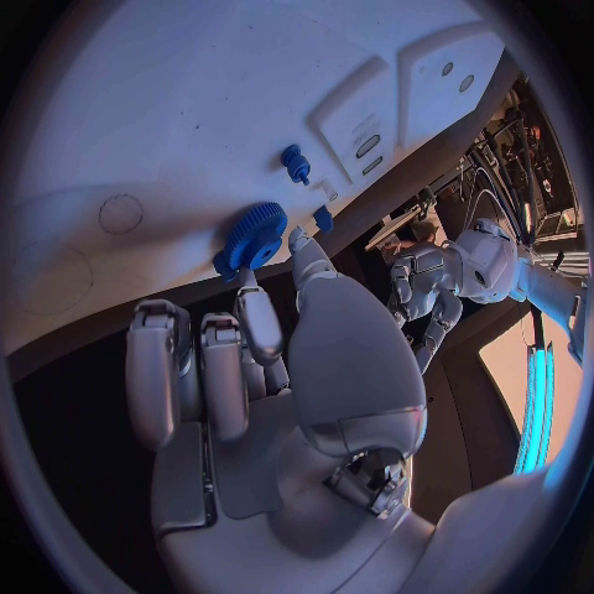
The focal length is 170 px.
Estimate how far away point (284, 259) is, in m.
0.30
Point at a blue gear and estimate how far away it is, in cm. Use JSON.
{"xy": [256, 235], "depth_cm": 12.7}
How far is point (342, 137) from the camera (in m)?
0.09
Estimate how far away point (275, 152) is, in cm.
8.5
